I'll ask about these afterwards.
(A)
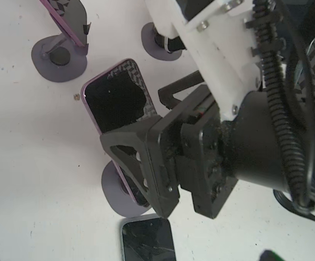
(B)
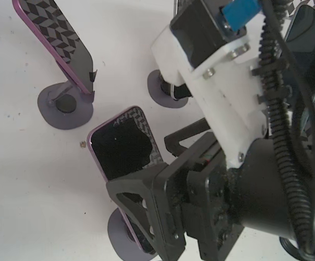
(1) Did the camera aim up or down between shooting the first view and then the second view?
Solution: up
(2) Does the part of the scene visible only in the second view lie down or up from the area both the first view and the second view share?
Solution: up
